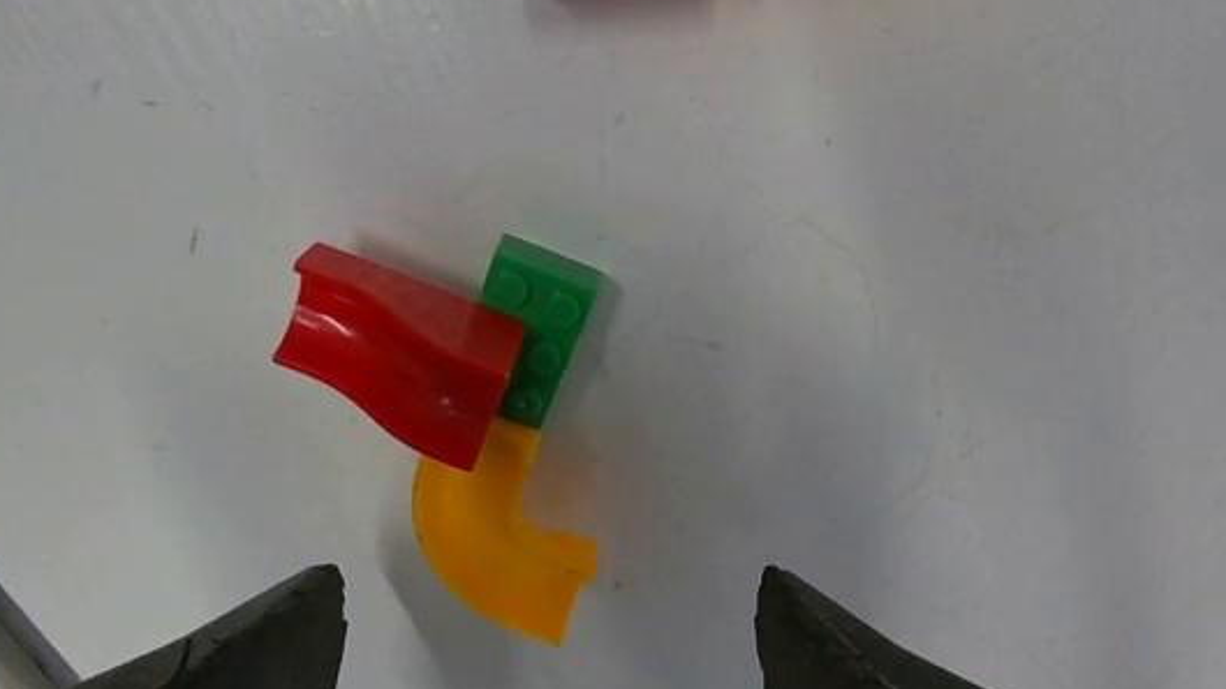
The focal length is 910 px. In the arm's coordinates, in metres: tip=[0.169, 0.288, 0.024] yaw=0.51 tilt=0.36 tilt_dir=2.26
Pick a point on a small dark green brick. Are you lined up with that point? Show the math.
Small dark green brick: pixel (551, 320)
Going straight down, the gripper lands at: (549, 569)
Gap right in the image ≈ 0.002 m
Gap up in the image ≈ 0.045 m
Image right, in the arm's axes = (cos(yaw), sin(yaw)) = (cos(0.51), sin(0.51)) = (0.873, 0.488)
Image up, in the arm's axes = (-sin(yaw), cos(yaw)) = (-0.488, 0.873)
Move = gap right × image right + gap up × image up = 0.002 × (0.873, 0.488) + 0.045 × (-0.488, 0.873) = (-0.020, 0.040) m
Target = tip + move = (0.169, 0.288) + (-0.020, 0.040) = (0.149, 0.328) m
Distance to move = √((-0.020)² + 0.040²) = 0.045 m
Lined up (within 0.02 m)? 0.045 ≥ 0.02, so no
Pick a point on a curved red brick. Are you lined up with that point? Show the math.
Curved red brick: pixel (399, 354)
Going straight down, the gripper lands at: (549, 569)
Gap right in the image ≈ -0.018 m
Gap up in the image ≈ 0.043 m
Image right, in the arm's axes = (cos(yaw), sin(yaw)) = (cos(0.51), sin(0.51)) = (0.873, 0.488)
Image up, in the arm's axes = (-sin(yaw), cos(yaw)) = (-0.488, 0.873)
Move = gap right × image right + gap up × image up = -0.018 × (0.873, 0.488) + 0.043 × (-0.488, 0.873) = (-0.037, 0.029) m
Target = tip + move = (0.169, 0.288) + (-0.037, 0.029) = (0.132, 0.317) m
Distance to move = √((-0.037)² + 0.029²) = 0.047 m
Lined up (within 0.02 m)? 0.047 ≥ 0.02, so no
